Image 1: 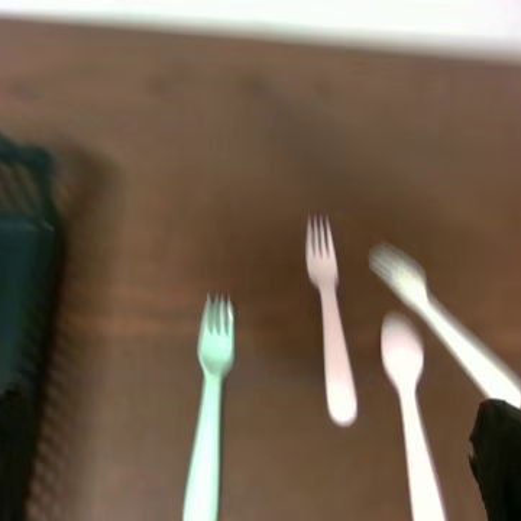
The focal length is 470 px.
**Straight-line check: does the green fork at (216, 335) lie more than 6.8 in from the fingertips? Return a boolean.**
True

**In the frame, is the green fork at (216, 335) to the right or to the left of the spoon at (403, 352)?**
Left.

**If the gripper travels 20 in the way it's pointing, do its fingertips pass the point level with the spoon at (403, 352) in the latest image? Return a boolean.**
True

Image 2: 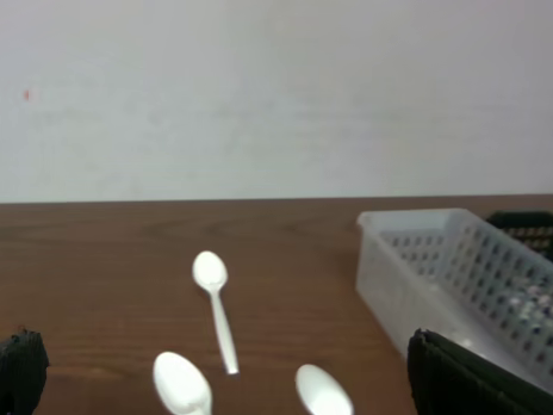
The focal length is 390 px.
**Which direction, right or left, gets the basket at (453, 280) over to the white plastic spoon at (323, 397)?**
Left.

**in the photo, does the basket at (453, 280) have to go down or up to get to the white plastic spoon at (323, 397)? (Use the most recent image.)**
Down.

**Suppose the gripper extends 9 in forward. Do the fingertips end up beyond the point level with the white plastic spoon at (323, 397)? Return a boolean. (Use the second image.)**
True

